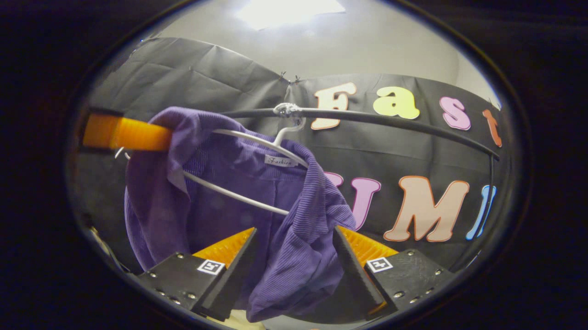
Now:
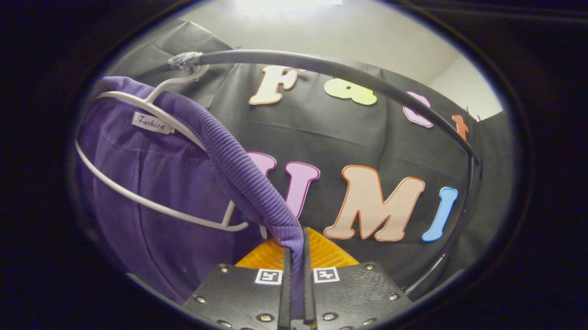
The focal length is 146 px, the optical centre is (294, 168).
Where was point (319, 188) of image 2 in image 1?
[380, 198]
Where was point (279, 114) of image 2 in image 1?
[340, 137]
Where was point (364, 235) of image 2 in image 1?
[417, 237]
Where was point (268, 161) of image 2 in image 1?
[337, 178]
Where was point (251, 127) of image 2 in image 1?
[317, 150]
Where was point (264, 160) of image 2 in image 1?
[334, 177]
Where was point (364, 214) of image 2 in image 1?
[418, 218]
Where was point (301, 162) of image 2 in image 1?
[364, 178]
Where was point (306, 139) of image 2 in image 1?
[367, 157]
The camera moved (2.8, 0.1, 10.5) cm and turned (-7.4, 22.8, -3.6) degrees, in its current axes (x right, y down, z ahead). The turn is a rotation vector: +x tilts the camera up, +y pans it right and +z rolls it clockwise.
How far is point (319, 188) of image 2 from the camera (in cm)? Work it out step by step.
Match in image 1: (380, 198)
Lens distortion: too large to triangulate
Depth by eye ≈ 46.1 cm
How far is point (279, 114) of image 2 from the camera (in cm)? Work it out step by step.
Match in image 1: (340, 137)
Lens distortion: too large to triangulate
Depth by eye ≈ 53.4 cm
